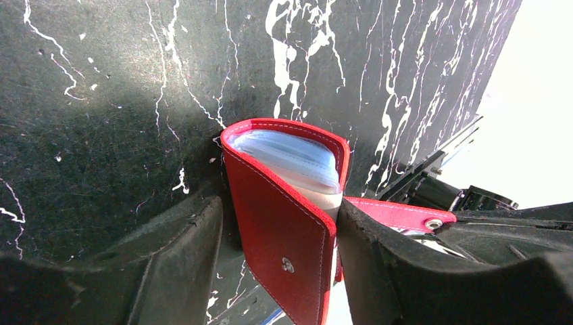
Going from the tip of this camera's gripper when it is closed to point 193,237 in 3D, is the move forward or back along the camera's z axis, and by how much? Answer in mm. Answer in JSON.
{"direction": "back", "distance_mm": 54}

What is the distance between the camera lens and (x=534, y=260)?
3.4 centimetres

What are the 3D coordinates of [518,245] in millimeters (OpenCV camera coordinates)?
(128, 43, 156)

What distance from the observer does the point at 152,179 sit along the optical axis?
0.136 meters

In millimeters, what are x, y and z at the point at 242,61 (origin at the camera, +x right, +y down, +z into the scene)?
(-19, -51, 144)

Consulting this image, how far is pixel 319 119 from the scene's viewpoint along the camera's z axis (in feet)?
0.686

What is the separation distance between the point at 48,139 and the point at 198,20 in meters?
0.072

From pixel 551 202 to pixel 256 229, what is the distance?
0.681 metres

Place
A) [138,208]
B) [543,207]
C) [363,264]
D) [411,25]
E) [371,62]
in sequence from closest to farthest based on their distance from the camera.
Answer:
[363,264]
[138,208]
[543,207]
[371,62]
[411,25]

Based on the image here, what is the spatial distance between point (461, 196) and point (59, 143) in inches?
17.62

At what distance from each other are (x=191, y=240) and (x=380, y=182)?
300mm

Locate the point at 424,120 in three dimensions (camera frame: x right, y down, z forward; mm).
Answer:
(181, -57, 369)

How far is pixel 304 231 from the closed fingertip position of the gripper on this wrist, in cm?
3.8

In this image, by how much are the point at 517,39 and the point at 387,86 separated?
426mm

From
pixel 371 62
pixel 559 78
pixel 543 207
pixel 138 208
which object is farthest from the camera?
pixel 559 78

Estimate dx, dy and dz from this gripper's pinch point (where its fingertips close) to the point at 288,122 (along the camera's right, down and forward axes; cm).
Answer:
(0.6, -4.0, 0.8)

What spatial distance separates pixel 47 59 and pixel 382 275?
0.390 ft

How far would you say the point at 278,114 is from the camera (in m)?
0.178

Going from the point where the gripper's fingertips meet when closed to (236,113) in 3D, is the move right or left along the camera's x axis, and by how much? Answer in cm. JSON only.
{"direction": "left", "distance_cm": 2.1}

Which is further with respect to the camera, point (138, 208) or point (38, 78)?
point (138, 208)

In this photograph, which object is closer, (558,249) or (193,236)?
(193,236)

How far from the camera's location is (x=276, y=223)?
13.0 centimetres

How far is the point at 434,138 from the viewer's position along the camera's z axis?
43.4 cm

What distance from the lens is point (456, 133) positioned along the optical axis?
0.522 meters

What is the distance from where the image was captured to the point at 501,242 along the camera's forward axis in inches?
6.26

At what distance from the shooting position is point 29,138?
9.7cm

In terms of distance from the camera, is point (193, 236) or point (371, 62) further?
point (371, 62)
